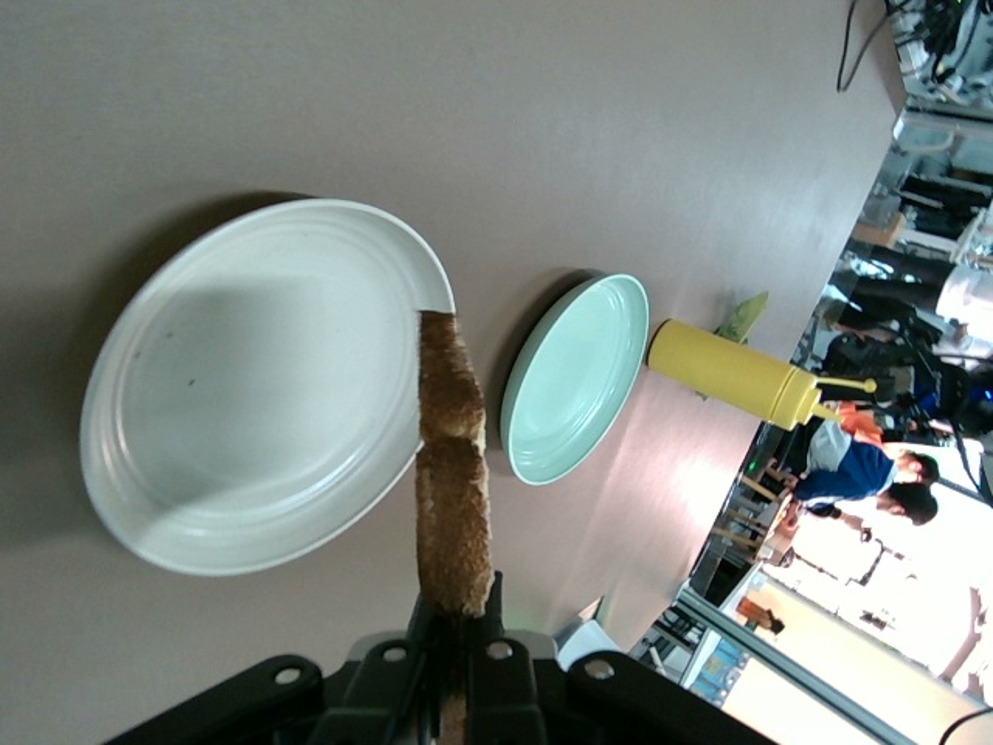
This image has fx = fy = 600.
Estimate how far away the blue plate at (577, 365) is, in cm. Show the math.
Real span ≈ 20.1 cm
Opposite edges: (517, 476), (628, 276)
Span in the image = √((628 − 517)² + (476 − 276)²) = 229 px
Distance = focal length × real span / span in the image = 600 × 20.1 / 229 = 52.7 cm
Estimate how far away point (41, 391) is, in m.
0.233
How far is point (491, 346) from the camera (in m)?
0.455
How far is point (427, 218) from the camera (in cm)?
35.1
